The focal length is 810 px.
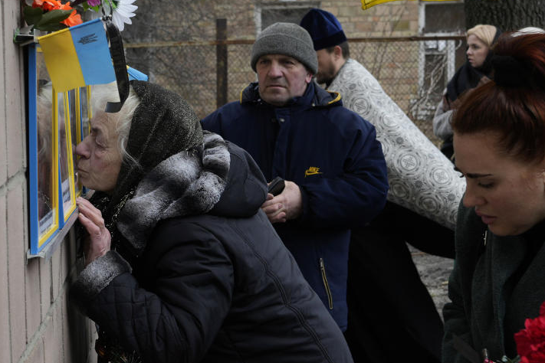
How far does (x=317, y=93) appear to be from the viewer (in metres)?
3.85

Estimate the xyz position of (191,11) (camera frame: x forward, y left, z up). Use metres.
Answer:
(10.68, 1.07, 2.26)

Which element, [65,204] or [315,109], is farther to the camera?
[315,109]

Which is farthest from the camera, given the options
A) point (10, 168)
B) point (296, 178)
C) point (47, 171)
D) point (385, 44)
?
point (385, 44)

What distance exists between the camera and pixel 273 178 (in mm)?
3739

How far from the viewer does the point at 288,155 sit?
374 cm

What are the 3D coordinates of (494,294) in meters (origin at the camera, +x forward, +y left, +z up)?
(2.07, -0.56, -0.29)

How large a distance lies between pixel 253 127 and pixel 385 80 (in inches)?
217

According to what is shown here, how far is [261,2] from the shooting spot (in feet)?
38.1

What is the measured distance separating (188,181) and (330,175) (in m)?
1.68

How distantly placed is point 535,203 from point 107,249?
111 cm

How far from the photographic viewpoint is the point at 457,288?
7.87 ft

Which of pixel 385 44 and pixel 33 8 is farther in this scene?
pixel 385 44

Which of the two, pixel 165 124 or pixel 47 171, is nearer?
pixel 47 171

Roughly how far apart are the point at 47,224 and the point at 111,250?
559 mm

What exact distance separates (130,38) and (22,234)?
9.22 meters

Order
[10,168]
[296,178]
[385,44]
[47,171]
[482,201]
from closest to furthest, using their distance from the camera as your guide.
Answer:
[10,168], [47,171], [482,201], [296,178], [385,44]

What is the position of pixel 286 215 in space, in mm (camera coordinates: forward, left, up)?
(3525, -60, -148)

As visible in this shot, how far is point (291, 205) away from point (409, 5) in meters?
8.91

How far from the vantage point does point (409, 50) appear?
28.8 ft

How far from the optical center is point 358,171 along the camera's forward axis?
3743 mm

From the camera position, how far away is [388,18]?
1163cm

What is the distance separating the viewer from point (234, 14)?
11368 millimetres
